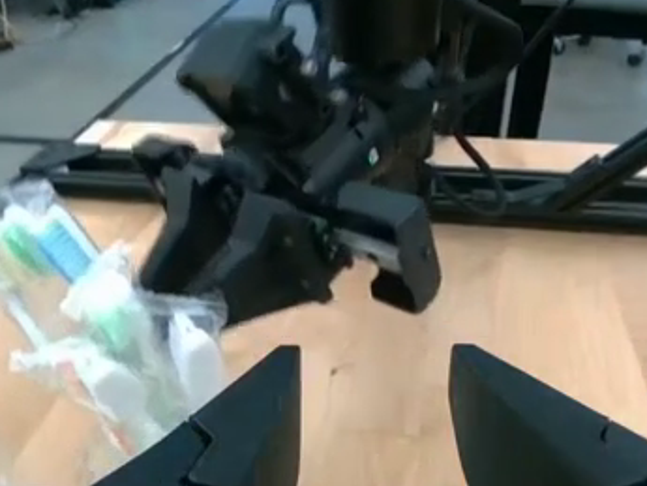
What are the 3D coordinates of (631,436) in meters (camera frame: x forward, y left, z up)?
(0.071, -0.036, -0.023)

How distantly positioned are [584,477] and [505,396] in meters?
0.02

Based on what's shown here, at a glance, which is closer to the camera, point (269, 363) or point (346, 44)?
point (269, 363)

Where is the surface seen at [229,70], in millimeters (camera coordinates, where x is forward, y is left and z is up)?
(247, 38, 70)

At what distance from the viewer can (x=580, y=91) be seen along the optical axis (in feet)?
9.39

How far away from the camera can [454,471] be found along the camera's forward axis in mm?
338

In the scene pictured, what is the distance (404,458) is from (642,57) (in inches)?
136.55

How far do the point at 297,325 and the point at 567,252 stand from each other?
0.24 meters

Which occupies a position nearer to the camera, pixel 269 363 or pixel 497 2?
pixel 269 363

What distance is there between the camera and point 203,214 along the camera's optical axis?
291mm

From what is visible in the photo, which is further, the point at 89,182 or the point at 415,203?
the point at 89,182

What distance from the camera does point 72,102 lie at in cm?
300.1

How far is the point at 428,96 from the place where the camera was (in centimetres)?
32.7

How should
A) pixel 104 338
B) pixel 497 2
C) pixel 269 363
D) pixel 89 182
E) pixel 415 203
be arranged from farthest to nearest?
pixel 497 2 → pixel 89 182 → pixel 415 203 → pixel 104 338 → pixel 269 363

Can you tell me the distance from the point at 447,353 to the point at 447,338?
0.01m

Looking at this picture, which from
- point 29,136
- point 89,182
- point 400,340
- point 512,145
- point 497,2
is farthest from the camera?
point 29,136

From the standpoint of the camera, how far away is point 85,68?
337.7 cm

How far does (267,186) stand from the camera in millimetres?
281

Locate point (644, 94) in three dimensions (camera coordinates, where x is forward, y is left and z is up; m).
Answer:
(2.791, -1.462, 0.675)

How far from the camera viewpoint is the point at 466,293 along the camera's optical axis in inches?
18.32

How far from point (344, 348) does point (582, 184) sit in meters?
0.25

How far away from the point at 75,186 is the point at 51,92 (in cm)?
285.0

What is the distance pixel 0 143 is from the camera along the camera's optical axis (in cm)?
264.2
